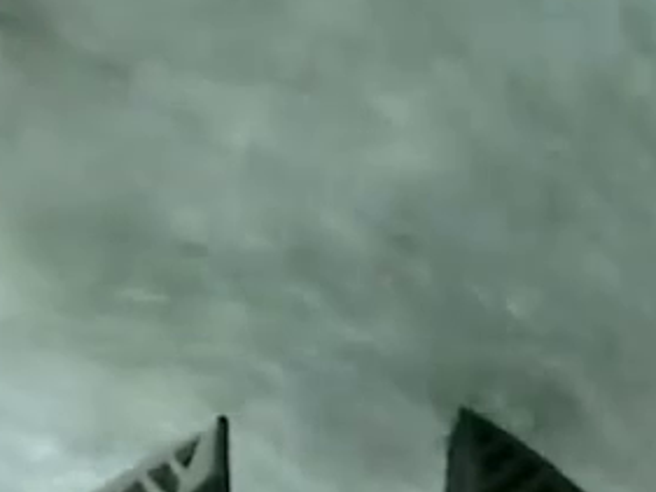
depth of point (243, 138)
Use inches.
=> 4.9 inches
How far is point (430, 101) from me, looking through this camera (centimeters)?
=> 12.1 centimeters
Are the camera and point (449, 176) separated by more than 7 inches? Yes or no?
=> no
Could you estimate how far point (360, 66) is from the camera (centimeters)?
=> 12.1 centimeters
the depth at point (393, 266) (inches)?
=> 4.9 inches
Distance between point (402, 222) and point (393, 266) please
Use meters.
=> 0.005 meters
